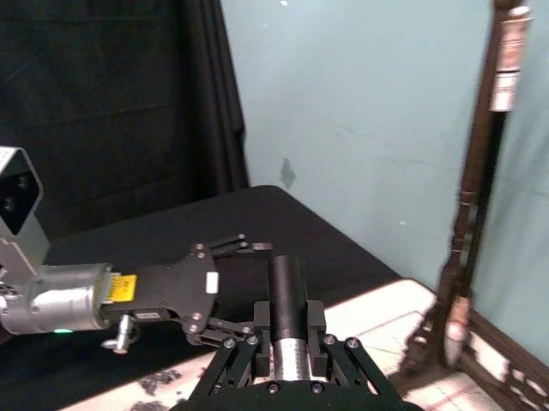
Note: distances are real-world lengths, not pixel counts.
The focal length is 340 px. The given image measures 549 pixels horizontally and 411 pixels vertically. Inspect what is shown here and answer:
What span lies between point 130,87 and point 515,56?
786mm

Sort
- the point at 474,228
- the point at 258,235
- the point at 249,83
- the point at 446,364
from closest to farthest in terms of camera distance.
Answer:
the point at 474,228
the point at 446,364
the point at 258,235
the point at 249,83

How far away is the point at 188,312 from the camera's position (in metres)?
0.278

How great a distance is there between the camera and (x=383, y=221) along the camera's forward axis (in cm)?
48.7

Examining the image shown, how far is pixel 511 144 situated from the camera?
30.0 cm

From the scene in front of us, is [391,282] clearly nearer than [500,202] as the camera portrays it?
No

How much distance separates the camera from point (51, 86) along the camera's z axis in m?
0.705

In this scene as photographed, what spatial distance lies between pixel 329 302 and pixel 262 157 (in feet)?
1.561

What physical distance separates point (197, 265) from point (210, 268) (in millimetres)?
13

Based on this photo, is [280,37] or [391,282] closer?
[391,282]

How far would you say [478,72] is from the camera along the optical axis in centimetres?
31.1

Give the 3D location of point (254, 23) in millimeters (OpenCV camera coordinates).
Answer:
(-37, -373, 685)

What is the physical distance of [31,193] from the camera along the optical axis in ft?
0.721

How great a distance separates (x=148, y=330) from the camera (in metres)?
0.430

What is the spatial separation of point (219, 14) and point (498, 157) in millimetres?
761

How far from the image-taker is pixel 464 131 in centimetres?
34.0

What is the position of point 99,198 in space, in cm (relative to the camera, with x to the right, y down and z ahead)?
(-42.3, -1.9, 82.1)

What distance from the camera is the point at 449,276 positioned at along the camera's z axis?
0.260m

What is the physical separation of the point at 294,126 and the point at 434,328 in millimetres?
455

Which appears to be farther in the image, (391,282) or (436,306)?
(391,282)

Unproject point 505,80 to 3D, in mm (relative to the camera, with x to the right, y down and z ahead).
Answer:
(134, -72, 192)

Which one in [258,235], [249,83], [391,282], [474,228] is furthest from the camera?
[249,83]

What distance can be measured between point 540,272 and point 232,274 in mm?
375
